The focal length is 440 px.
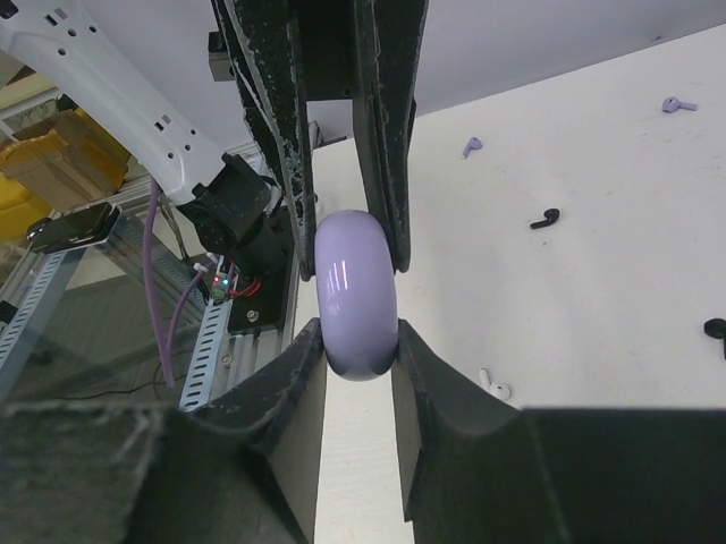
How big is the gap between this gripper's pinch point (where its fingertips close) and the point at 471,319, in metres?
0.285

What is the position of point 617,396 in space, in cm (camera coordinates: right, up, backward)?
(19.2, -9.2, -33.3)

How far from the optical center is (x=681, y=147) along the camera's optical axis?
17.92 inches

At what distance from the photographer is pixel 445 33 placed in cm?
64.0

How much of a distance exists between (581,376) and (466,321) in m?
0.108

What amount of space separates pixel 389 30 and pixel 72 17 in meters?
0.373

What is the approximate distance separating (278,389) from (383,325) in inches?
1.33

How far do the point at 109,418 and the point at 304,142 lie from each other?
0.098 meters

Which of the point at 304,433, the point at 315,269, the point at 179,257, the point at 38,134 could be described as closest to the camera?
the point at 304,433

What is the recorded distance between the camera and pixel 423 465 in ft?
0.231

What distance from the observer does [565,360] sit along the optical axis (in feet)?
1.188

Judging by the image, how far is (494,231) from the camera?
0.471m

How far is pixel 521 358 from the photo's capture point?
1.233ft

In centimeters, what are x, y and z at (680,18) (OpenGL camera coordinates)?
(45.0, 36.6, -62.5)

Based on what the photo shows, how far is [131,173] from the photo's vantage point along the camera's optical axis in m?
0.831

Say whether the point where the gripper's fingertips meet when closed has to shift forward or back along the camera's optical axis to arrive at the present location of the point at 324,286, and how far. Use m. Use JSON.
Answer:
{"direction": "back", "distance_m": 0.035}

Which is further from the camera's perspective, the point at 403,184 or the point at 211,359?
the point at 211,359

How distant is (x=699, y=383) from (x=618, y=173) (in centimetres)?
23.6

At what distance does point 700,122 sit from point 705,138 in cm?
2.8

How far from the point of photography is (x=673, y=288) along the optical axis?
0.368 meters

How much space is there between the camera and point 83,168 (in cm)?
76.9

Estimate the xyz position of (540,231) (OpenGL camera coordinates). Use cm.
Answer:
(18.0, 4.4, -45.0)

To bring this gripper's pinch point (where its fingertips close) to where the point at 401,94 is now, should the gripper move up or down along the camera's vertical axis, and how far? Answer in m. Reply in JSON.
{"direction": "up", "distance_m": 0.066}

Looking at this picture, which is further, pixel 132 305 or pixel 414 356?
pixel 132 305

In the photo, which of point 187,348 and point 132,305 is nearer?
point 187,348

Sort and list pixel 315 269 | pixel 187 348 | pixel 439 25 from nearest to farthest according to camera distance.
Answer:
pixel 315 269, pixel 187 348, pixel 439 25

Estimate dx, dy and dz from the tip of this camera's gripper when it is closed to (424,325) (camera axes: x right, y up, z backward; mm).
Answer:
(60, -31, -279)
